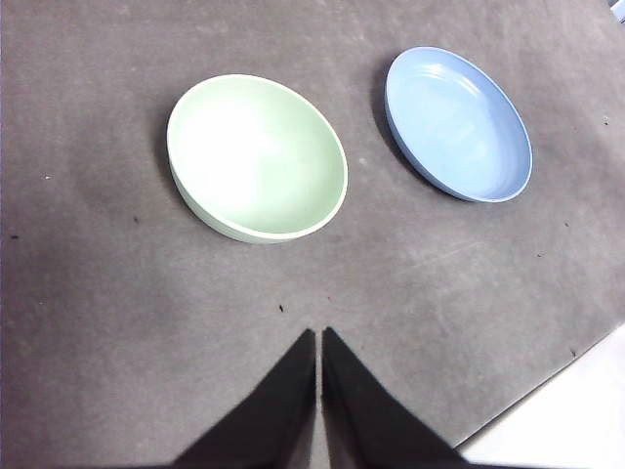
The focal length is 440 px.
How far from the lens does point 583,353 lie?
46.7 centimetres

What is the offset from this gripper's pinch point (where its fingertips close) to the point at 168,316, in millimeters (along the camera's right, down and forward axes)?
(-104, 26, 180)

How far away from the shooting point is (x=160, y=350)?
0.961ft

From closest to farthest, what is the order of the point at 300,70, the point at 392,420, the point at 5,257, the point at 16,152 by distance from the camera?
the point at 392,420 < the point at 5,257 < the point at 16,152 < the point at 300,70

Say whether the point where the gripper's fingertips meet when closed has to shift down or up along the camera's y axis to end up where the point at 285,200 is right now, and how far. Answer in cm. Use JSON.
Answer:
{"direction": "up", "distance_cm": 5.8}

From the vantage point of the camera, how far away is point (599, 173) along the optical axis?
62.5 centimetres

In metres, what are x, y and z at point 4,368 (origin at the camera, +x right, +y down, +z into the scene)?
(-0.180, 0.076, 0.254)

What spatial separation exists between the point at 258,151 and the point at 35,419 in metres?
0.242

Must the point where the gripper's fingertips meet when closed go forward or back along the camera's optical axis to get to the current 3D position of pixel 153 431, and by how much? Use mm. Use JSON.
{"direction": "forward", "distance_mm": 150}

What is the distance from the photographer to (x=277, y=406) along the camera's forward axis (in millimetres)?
82

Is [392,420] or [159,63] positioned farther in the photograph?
[159,63]

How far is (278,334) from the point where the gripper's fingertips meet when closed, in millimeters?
216

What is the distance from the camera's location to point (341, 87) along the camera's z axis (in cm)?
46.7

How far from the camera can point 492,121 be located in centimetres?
54.6

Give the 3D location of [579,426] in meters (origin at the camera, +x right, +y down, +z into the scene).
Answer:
(0.248, 0.183, 0.425)

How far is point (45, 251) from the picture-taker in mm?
287

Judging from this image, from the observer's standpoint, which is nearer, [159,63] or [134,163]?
[134,163]

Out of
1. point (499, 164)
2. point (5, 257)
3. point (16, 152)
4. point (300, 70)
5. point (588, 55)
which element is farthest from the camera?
point (588, 55)

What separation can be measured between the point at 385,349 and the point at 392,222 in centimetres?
12.2

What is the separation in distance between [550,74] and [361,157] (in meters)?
0.420

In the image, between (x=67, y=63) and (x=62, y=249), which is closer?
(x=62, y=249)

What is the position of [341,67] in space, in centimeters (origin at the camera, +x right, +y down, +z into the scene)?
(2.3, -18.0, 47.8)

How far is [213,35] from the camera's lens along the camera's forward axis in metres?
0.418

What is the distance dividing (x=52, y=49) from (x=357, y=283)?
305mm

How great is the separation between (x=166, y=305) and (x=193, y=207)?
0.070 m

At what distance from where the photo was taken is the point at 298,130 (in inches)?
14.65

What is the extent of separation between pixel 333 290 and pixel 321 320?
0.094 feet
